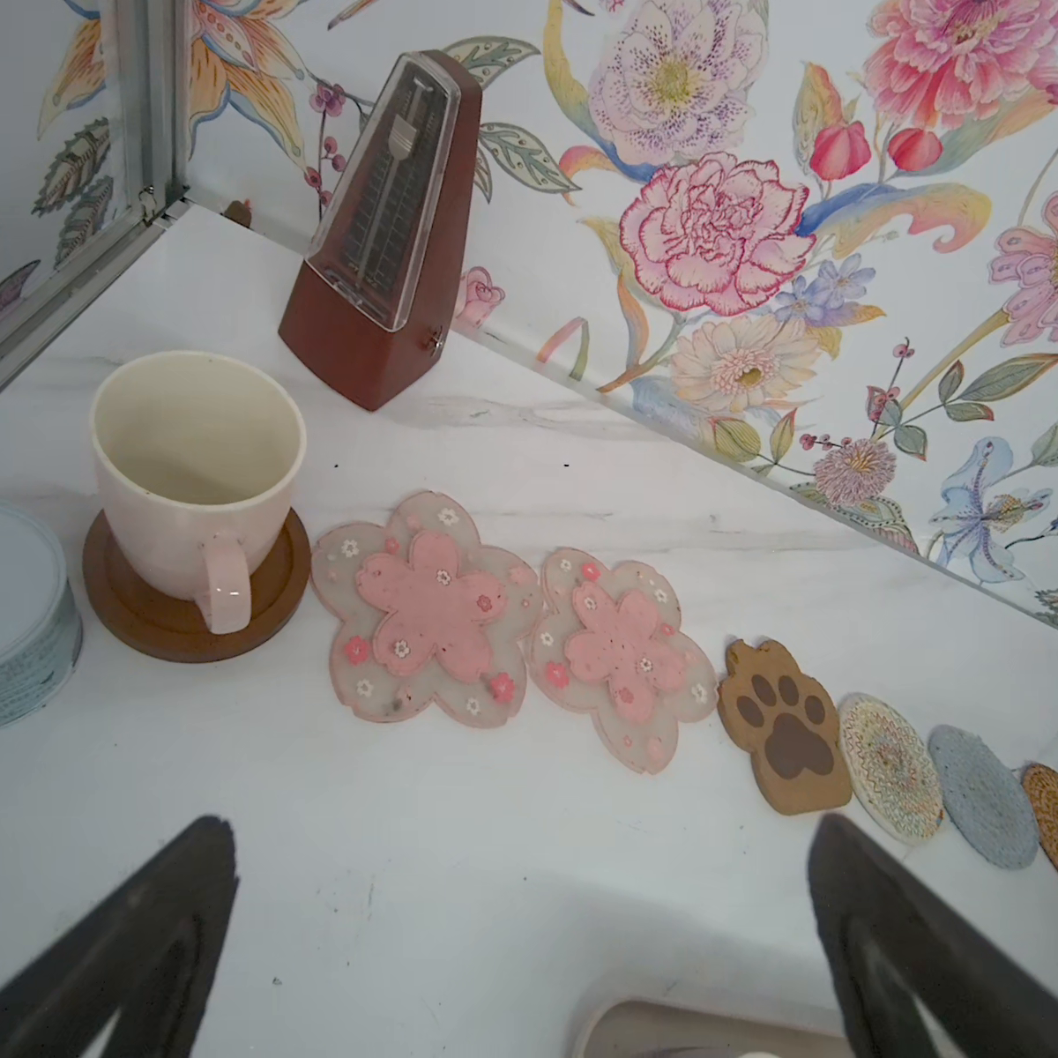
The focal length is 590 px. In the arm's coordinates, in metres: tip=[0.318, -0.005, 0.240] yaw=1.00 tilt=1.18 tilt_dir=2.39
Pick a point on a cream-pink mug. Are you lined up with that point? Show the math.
Cream-pink mug: pixel (197, 476)
Going straight down, the gripper lands at: (303, 965)
Error right in the picture ≈ -0.101 m
Error up in the picture ≈ 0.186 m
Picture right, in the arm's axes = (cos(yaw), sin(yaw)) = (cos(1.00), sin(1.00)) = (0.540, 0.841)
Picture up, in the arm's axes = (-sin(yaw), cos(yaw)) = (-0.841, 0.540)
Move = error right × picture right + error up × picture up = -0.101 × (0.540, 0.841) + 0.186 × (-0.841, 0.540) = (-0.211, 0.015) m
New position = tip + move = (0.318, -0.005) + (-0.211, 0.015) = (0.107, 0.010) m
Distance to move = √((-0.211)² + 0.015²) = 0.212 m
Lined up (within 0.02 m)? 0.212 ≥ 0.02, so no
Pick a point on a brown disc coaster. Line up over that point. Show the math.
Brown disc coaster: pixel (144, 614)
Going straight down, the gripper lands at: (303, 965)
Error right in the picture ≈ -0.108 m
Error up in the picture ≈ 0.131 m
Picture right, in the arm's axes = (cos(yaw), sin(yaw)) = (cos(1.00), sin(1.00)) = (0.540, 0.841)
Picture up, in the arm's axes = (-sin(yaw), cos(yaw)) = (-0.841, 0.540)
Move = error right × picture right + error up × picture up = -0.108 × (0.540, 0.841) + 0.131 × (-0.841, 0.540) = (-0.168, -0.020) m
New position = tip + move = (0.318, -0.005) + (-0.168, -0.020) = (0.150, -0.025) m
Distance to move = √((-0.168)² + (-0.020)²) = 0.169 m
Lined up to begin with (within 0.02 m)? 0.169 ≥ 0.02, so no
